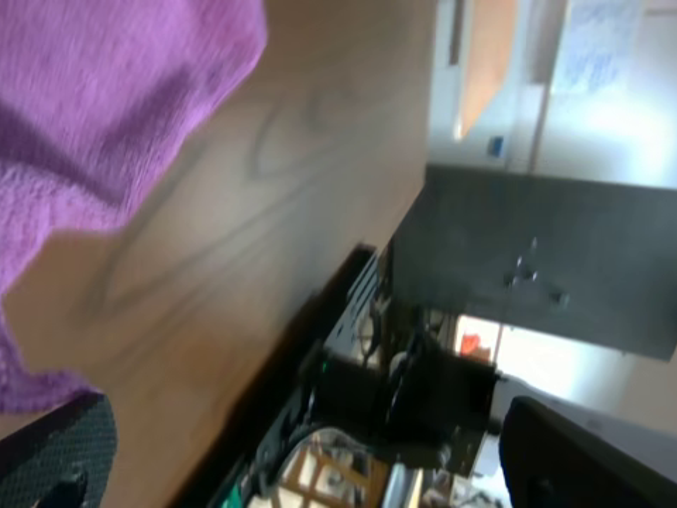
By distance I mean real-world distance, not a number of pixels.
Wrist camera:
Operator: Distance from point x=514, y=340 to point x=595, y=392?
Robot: about 0.77 meters
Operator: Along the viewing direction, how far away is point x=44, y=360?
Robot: about 0.17 meters
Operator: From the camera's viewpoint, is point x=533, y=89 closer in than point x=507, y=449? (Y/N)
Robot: N
